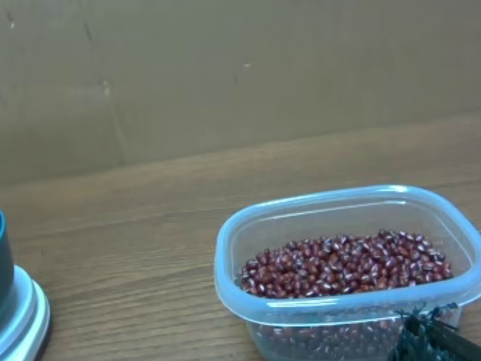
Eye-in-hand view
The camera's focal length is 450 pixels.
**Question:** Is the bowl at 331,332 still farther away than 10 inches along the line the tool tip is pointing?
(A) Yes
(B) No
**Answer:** (B) No

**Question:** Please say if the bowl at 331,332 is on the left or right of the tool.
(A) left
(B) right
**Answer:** (B) right

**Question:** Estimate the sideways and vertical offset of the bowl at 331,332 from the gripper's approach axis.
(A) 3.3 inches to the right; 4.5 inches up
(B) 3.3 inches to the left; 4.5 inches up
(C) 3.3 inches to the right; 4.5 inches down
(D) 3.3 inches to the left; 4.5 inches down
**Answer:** (C) 3.3 inches to the right; 4.5 inches down

